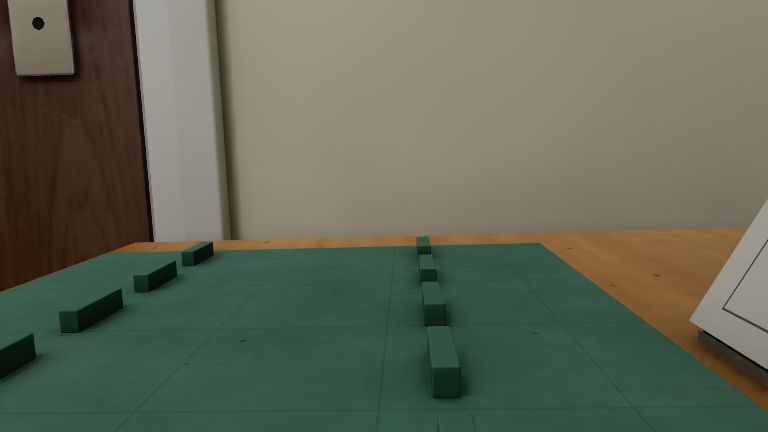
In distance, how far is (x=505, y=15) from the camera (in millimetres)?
359

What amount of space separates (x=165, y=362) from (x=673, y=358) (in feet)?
0.41

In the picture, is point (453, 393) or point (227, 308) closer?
point (453, 393)

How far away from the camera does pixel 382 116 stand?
371mm

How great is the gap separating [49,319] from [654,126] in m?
0.36

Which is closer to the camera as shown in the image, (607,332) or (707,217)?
(607,332)

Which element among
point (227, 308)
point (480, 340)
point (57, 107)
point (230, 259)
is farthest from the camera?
point (57, 107)

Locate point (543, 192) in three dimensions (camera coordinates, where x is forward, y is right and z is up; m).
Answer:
(0.374, 0.111, 0.016)

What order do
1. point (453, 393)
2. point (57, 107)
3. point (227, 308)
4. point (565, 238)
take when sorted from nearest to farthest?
point (453, 393) < point (227, 308) < point (565, 238) < point (57, 107)

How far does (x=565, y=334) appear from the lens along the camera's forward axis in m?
0.15

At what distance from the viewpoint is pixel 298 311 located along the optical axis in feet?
0.57

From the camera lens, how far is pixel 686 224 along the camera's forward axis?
373mm

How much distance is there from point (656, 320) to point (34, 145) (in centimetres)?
40.8

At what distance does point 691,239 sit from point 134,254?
0.29 m

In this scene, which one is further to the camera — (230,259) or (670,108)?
(670,108)

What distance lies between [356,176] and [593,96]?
170 millimetres

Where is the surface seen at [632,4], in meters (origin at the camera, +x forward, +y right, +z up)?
(0.355, 0.164, 0.139)

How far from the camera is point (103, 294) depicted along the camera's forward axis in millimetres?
176

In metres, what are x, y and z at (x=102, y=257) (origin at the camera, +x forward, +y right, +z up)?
(0.275, -0.143, -0.021)

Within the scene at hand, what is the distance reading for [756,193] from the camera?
0.37m

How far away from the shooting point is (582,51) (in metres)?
0.36

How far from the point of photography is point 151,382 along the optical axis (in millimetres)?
124

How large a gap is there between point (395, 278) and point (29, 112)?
322mm
